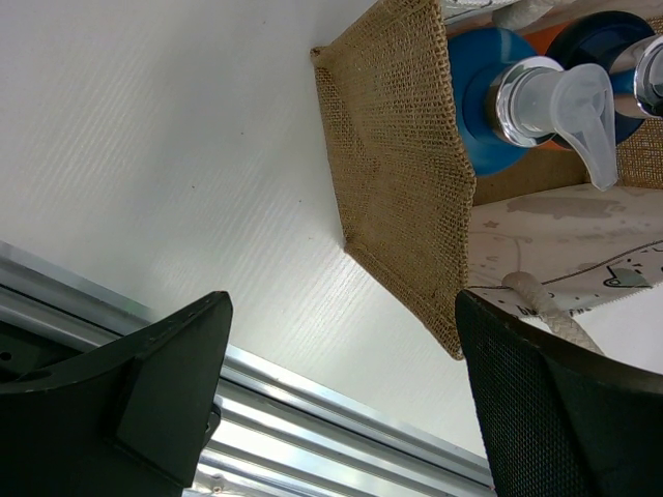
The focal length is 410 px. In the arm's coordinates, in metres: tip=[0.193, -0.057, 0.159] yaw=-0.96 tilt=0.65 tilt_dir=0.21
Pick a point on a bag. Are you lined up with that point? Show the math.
Bag: at (408, 188)
Where the gripper would land if lowered straight down: (282, 221)
Offset right in the image: about 0.042 m
Offset up in the image: about 0.035 m
Image right, in the arm's axes = (cos(yaw), sin(yaw)) = (cos(-0.96), sin(-0.96)) = (0.574, -0.819)
Image up, in the arm's axes = (-sin(yaw), cos(yaw)) = (0.819, 0.574)
Move = offset right * image right + offset up * image up = 0.042 * (0.574, -0.819) + 0.035 * (0.819, 0.574) = (0.053, -0.014) m
Goal = tip + move = (0.193, -0.057) + (0.053, -0.014) = (0.246, -0.071) m
Distance to move = sqrt(0.053^2 + (-0.014)^2) = 0.055 m
Lined up (within 0.02 m)? 0.055 >= 0.02, so no
